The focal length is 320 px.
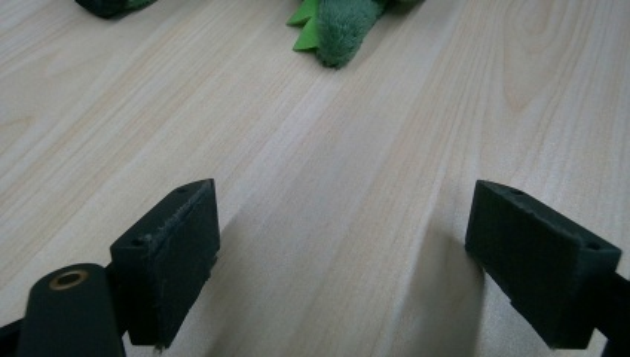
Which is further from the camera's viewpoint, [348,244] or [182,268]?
[348,244]

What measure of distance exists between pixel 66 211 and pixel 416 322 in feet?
0.395

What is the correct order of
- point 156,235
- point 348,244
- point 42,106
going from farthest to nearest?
point 42,106
point 348,244
point 156,235

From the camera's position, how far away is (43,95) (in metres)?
0.133

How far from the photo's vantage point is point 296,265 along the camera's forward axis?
4.01 inches

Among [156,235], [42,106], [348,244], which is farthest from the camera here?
[42,106]

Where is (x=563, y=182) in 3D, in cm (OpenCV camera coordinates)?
(9.0, 0.1, 11.5)

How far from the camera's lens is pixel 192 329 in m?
0.093

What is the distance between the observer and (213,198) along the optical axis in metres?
0.087

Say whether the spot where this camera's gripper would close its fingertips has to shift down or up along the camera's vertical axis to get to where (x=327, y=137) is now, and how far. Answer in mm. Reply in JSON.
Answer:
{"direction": "up", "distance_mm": 23}

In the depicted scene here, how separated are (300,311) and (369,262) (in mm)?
26

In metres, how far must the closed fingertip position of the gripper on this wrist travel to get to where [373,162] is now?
0.019

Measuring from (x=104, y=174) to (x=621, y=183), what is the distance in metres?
0.187

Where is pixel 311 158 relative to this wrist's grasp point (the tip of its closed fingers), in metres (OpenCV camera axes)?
(-0.011, -0.015, 0.006)

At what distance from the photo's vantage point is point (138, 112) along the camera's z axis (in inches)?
5.10

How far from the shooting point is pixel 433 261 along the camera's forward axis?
0.337 feet

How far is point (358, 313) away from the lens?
95mm

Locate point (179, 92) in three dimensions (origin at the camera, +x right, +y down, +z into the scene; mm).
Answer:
(-57, -36, 134)

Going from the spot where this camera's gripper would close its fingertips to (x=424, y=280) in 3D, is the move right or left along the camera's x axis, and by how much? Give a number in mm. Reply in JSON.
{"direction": "right", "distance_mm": 24}

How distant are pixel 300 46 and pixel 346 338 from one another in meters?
0.118

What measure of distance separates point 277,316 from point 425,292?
0.045 m

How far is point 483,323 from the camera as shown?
0.094m

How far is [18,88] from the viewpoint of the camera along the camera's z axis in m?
0.135

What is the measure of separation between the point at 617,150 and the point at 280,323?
0.138 m

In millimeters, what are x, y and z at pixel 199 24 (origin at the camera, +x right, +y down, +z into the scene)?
(-55, -74, 154)

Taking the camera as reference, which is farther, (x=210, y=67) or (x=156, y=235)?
(x=210, y=67)
